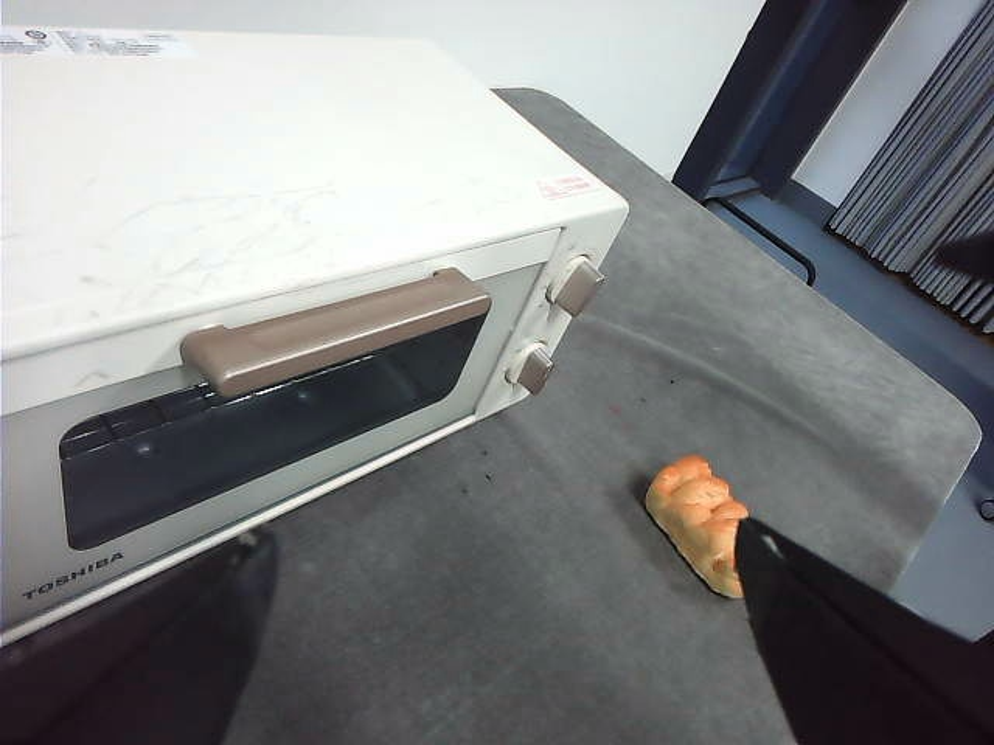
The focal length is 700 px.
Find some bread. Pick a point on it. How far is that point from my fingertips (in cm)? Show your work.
Where the fingertips would meet: pixel (514, 542), depth ≈ 12.3 cm
Bread: pixel (702, 522), depth ≈ 50.3 cm
Forward = object depth - fingertip depth = 50.3 - 12.3 = 38.0 cm
Right of the fingertips ≈ 13.7 cm
Down from the fingertips ≈ 7.7 cm
Straight-line distance = √(forward² + right² + down²) = √(38.0² + 13.7² + 7.7²) = 41.1 cm
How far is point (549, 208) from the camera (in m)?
0.389
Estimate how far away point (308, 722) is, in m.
0.354
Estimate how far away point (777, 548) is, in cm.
10.5
